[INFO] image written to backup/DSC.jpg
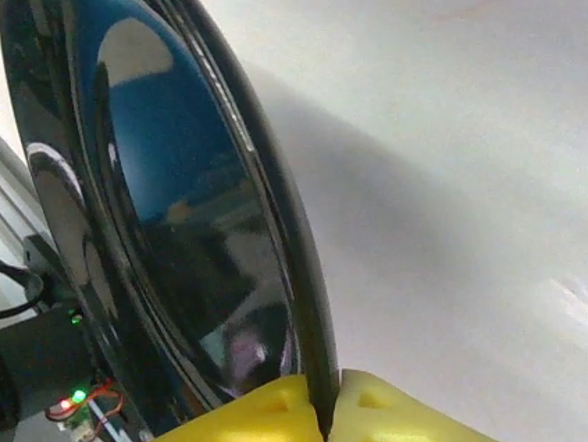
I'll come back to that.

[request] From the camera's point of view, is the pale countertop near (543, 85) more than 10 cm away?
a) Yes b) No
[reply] a)
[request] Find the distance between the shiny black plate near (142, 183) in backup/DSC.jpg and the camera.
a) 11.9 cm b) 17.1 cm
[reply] b)
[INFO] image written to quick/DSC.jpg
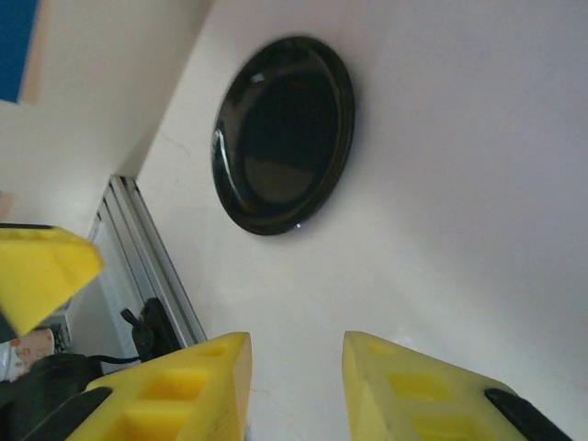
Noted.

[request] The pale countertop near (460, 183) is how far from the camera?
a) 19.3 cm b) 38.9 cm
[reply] a)
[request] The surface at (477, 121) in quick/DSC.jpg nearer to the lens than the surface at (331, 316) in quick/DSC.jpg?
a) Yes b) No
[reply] a)
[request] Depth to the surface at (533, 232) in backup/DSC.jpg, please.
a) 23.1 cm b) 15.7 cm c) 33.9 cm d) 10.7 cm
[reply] b)
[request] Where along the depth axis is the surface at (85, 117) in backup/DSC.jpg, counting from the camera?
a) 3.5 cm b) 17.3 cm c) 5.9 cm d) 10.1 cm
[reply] b)
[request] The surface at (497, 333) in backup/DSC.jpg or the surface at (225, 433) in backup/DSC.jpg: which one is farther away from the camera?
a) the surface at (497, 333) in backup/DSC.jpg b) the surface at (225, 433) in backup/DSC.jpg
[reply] a)
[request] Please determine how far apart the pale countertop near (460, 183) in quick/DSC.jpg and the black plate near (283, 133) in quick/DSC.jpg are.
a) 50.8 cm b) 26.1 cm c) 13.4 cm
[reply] c)
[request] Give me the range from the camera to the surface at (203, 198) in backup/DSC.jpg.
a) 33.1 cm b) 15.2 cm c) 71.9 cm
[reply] b)
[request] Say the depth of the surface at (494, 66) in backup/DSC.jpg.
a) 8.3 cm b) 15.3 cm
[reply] b)
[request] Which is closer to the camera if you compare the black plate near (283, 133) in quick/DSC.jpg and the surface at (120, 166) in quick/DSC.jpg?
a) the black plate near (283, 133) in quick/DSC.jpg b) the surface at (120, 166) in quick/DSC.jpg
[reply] a)
